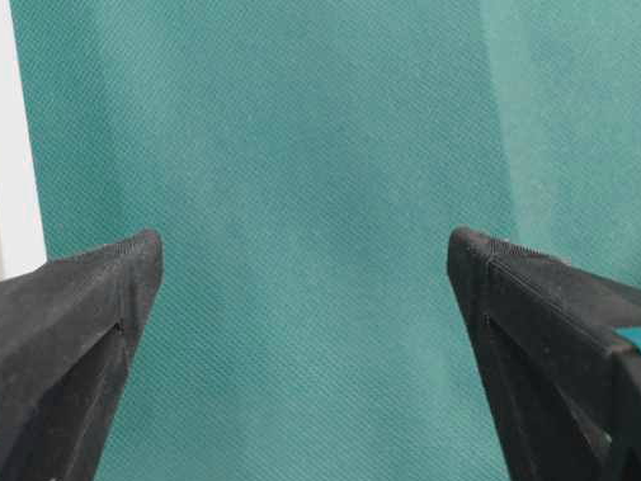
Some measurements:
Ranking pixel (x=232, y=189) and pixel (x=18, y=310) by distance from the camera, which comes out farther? pixel (x=232, y=189)
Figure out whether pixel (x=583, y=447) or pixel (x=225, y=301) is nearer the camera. pixel (x=583, y=447)
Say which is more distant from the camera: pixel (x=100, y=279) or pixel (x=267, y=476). pixel (x=267, y=476)
